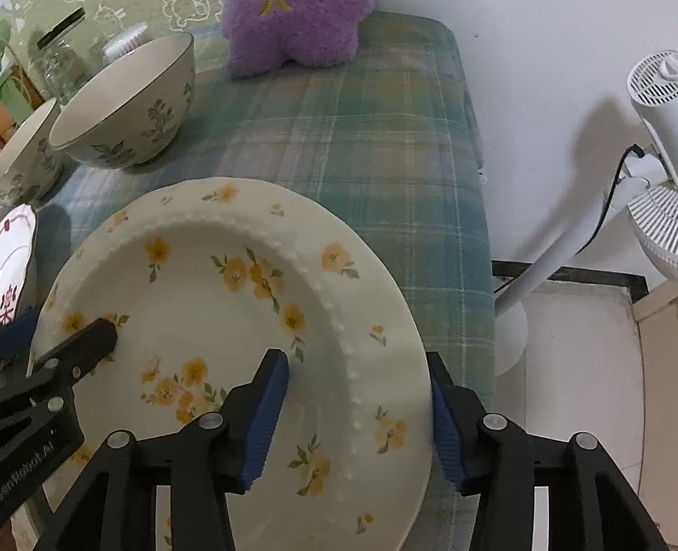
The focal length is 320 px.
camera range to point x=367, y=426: 92 millimeters
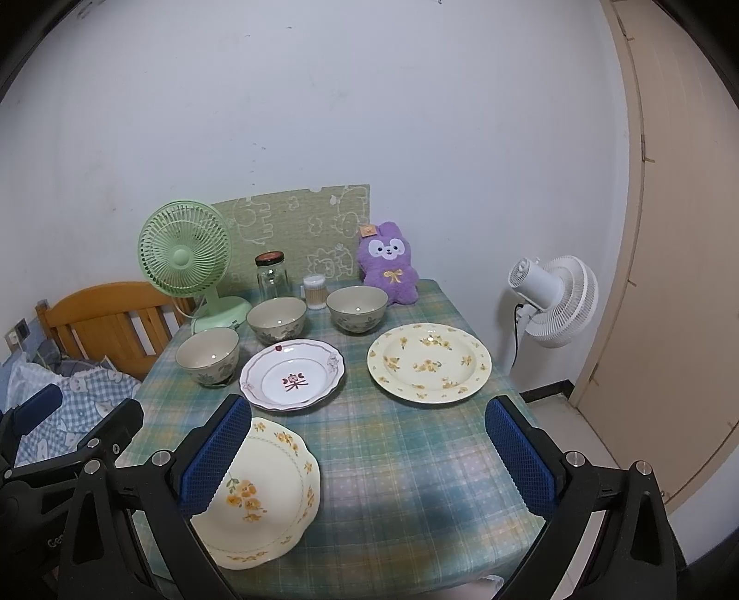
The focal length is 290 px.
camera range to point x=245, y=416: 102 millimeters
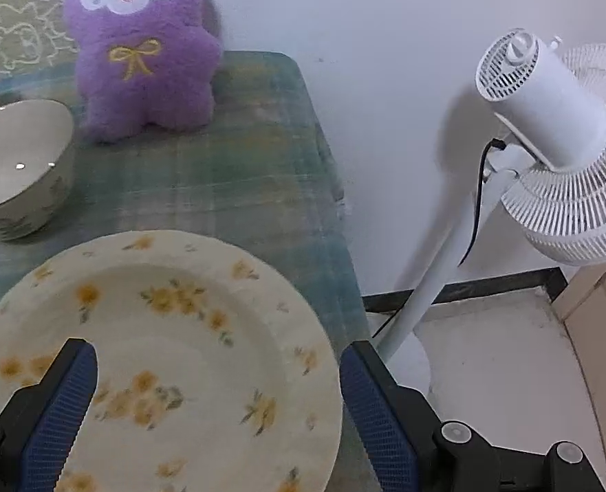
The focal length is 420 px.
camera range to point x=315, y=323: 214 millimeters
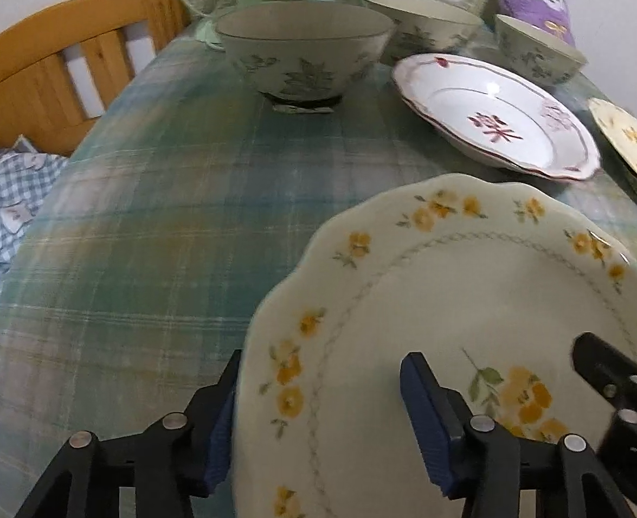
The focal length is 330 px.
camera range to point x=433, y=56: 245 millimeters
